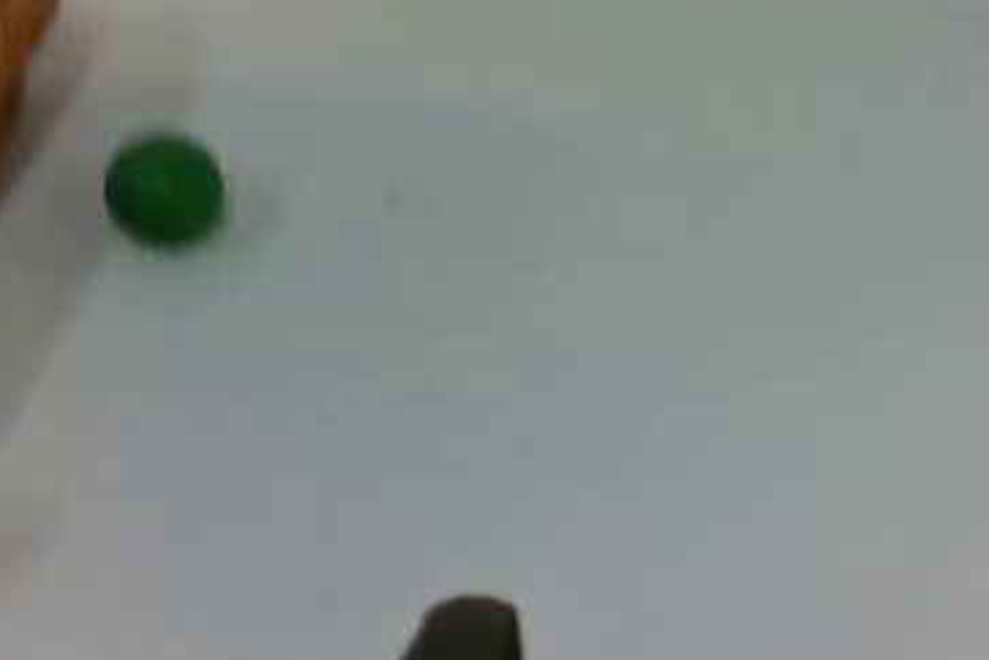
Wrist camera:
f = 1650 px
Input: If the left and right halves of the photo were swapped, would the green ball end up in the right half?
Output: yes
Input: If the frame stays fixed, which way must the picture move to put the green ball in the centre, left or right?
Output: right
